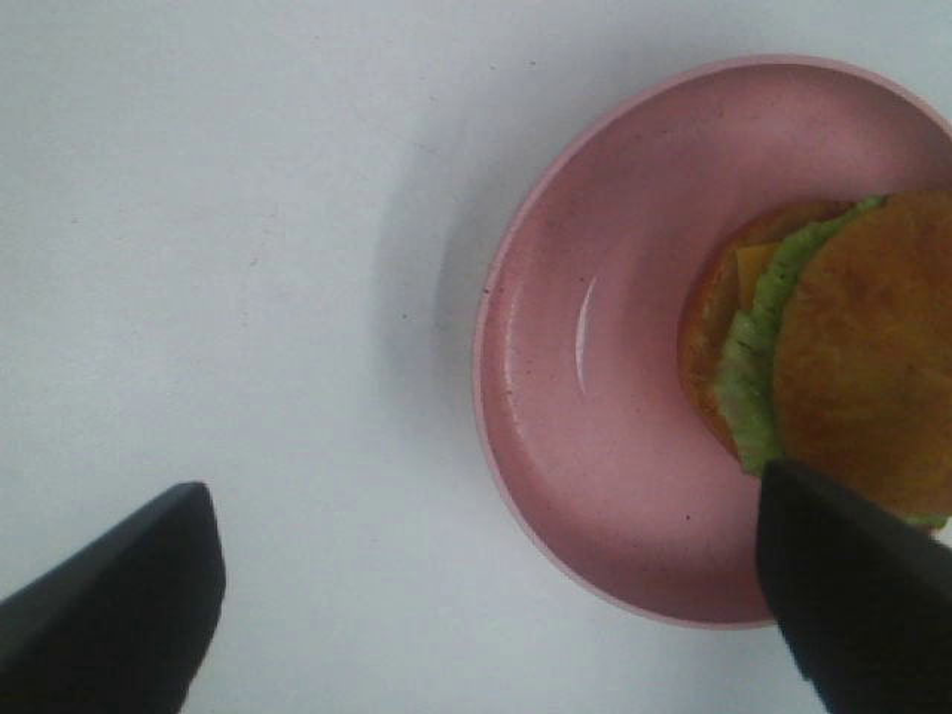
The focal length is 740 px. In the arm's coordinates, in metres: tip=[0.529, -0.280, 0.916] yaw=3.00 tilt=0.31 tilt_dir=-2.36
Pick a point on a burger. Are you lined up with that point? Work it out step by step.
Burger: pixel (848, 342)
Spot straight below the gripper: (391, 374)
Error right in the picture ~ 0.118 m
Error up in the picture ~ 0.018 m
Picture right, in the arm's axes = (cos(yaw), sin(yaw)) = (cos(3.00), sin(3.00)) = (-0.990, 0.141)
Picture up, in the arm's axes = (-sin(yaw), cos(yaw)) = (-0.141, -0.990)
Move = error right * picture right + error up * picture up = 0.118 * (-0.990, 0.141) + 0.018 * (-0.141, -0.990) = (-0.119, -0.001) m
Target = tip + move = (0.529, -0.280) + (-0.119, -0.001) = (0.410, -0.281) m
Length of the move = sqrt((-0.119)**2 + (-0.001)**2) = 0.119 m
Lined up (within 0.02 m)? 0.119 >= 0.02, so no
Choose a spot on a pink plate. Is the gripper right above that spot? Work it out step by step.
Pink plate: pixel (595, 418)
Spot straight below the gripper: (391, 374)
Error right in the picture ~ 0.072 m
Error up in the picture ~ -0.018 m
Picture right, in the arm's axes = (cos(yaw), sin(yaw)) = (cos(3.00), sin(3.00)) = (-0.990, 0.141)
Picture up, in the arm's axes = (-sin(yaw), cos(yaw)) = (-0.141, -0.990)
Move = error right * picture right + error up * picture up = 0.072 * (-0.990, 0.141) + (-0.018) * (-0.141, -0.990) = (-0.069, 0.028) m
Target = tip + move = (0.529, -0.280) + (-0.069, 0.028) = (0.460, -0.252) m
Length of the move = sqrt((-0.069)**2 + 0.028**2) = 0.074 m
Lined up (within 0.02 m)? 0.074 >= 0.02, so no
